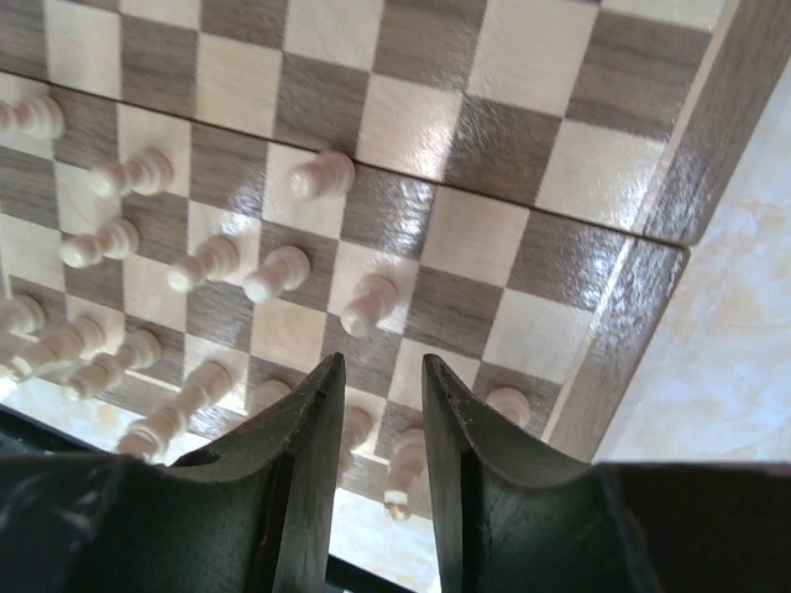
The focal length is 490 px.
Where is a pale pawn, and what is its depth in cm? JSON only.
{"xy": [116, 241], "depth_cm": 18.6}
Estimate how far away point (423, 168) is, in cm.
15.9
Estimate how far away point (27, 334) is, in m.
0.23
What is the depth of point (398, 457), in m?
0.18
